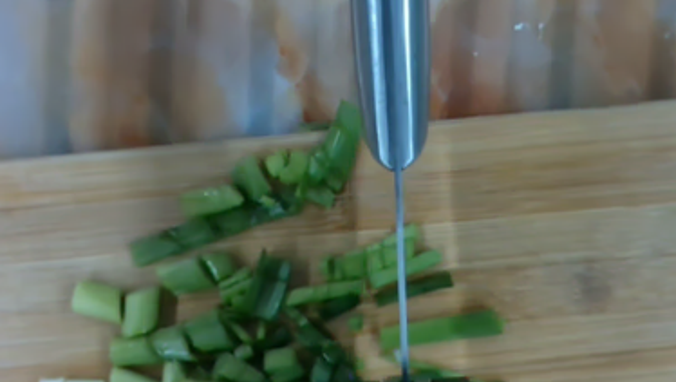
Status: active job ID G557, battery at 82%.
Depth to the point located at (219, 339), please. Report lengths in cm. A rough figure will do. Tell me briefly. Roughly 31 centimeters.
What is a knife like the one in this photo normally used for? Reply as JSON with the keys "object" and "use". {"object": "knife", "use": "cutting and chopping food"}
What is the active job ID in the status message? The active job ID is G557.
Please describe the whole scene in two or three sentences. Pieces of a chopped green vegetable, which look like spring onion or something similar, are scattered on a light wooden board. A knife with a shiny metal handle is seen from above, with its thin blade edge-on over the board. Behind the board is a blurry surface with brownish and grey-blue stripes.
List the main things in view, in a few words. Knife, wooden board, chopped green vegetable pieces
